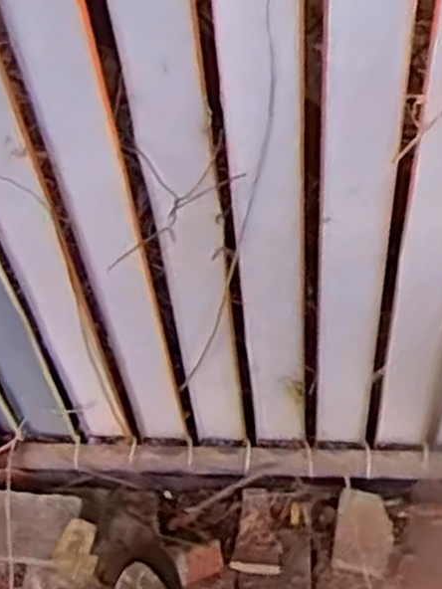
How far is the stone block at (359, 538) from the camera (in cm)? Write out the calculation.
Opposite edges: (362, 491), (362, 574)
Actual size ≈ 13.8 cm
Size in pixels = 574 − 491 = 83 px
Focal length ≈ 780 px
Depth = focal length × actual size / size in pixels = 780 × 13.8 / 83 = 129.7 cm
